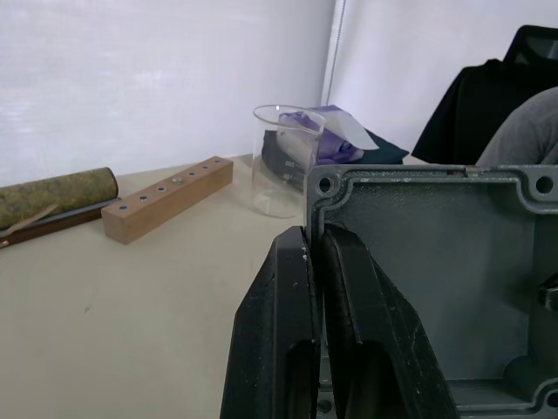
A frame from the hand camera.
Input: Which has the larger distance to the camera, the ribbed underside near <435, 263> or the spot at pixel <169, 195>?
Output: The spot at pixel <169, 195>.
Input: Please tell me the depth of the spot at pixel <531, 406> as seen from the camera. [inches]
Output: 3.9 inches.
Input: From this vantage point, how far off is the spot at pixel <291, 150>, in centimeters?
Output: 43.3 centimeters.
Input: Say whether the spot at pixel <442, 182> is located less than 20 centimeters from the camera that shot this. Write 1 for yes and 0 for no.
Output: 1
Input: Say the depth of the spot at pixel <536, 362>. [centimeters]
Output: 10.4 centimeters.
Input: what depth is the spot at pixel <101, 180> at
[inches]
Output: 16.3 inches.
